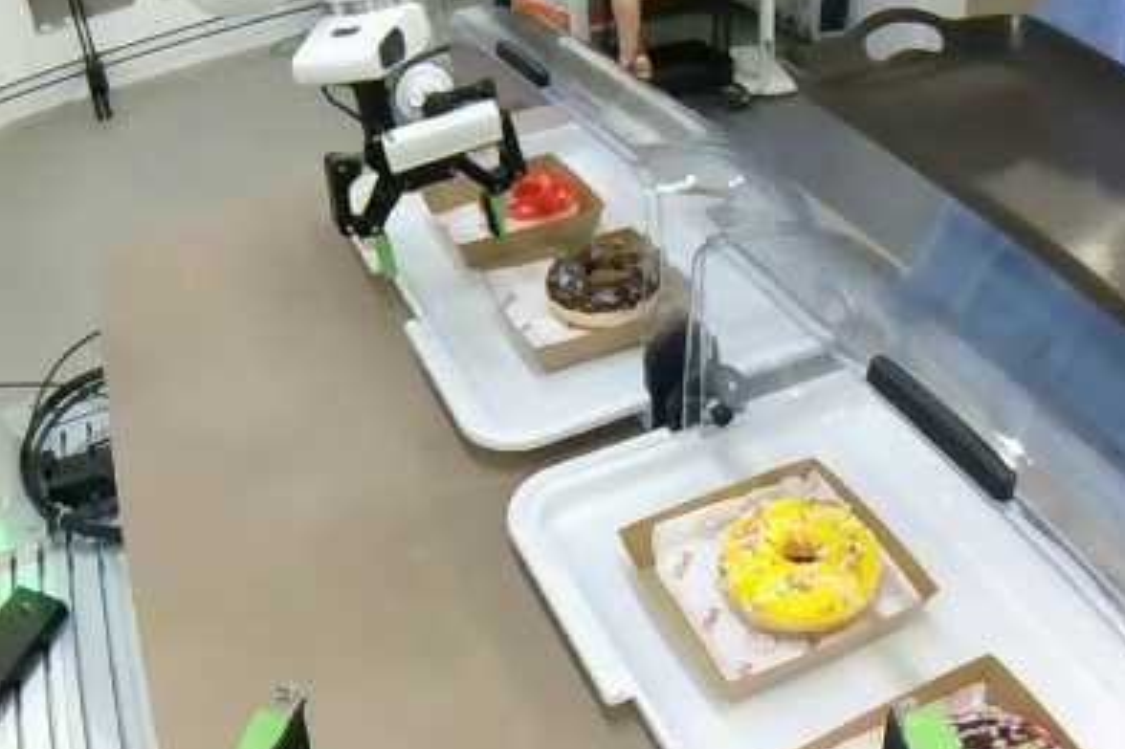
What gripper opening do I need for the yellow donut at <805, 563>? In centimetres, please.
9.2
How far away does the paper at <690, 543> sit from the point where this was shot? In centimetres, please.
63.0
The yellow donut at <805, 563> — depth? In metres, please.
0.586
